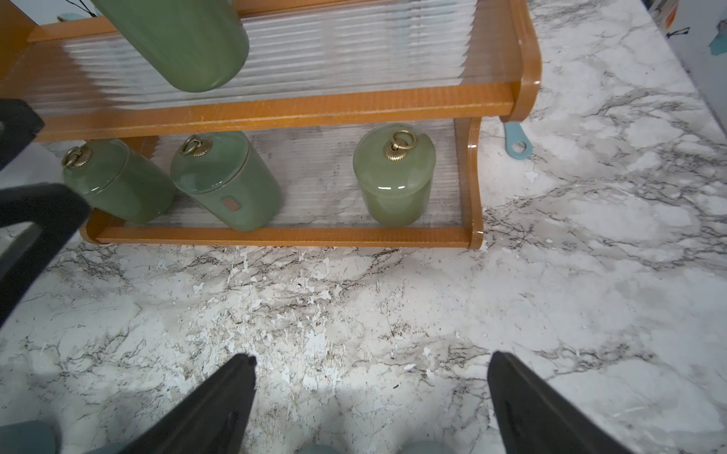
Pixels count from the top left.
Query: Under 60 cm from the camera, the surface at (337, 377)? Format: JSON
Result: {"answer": true}
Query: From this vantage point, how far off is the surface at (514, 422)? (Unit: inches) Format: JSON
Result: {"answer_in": 3.1}
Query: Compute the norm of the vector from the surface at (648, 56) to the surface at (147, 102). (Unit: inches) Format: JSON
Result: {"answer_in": 23.4}
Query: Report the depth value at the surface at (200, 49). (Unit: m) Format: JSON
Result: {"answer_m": 0.173}
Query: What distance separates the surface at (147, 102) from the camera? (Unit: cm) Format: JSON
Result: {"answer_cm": 20.9}
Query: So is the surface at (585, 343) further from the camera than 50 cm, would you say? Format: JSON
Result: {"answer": false}
